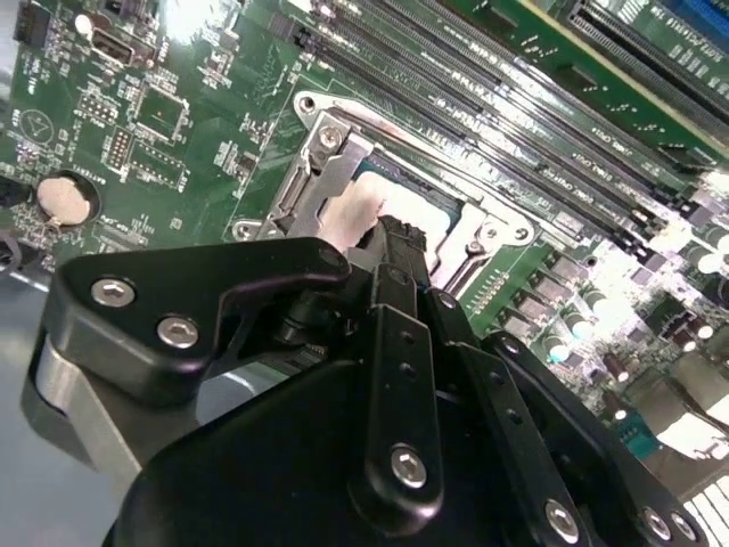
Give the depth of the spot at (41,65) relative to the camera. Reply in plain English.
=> The z-distance from the camera to the spot at (41,65) is 6 inches.
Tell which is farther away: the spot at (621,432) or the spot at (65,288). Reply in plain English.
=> Of the spot at (621,432) and the spot at (65,288), the more remote from the camera is the spot at (621,432).
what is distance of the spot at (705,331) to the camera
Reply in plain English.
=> Measured from the camera, the spot at (705,331) is 7 inches away.
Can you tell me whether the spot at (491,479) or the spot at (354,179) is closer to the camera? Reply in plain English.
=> Of the spot at (491,479) and the spot at (354,179), the camera is closer to the spot at (491,479).
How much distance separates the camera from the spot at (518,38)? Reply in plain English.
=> From the viewpoint of this photo, the spot at (518,38) is 5 inches away.
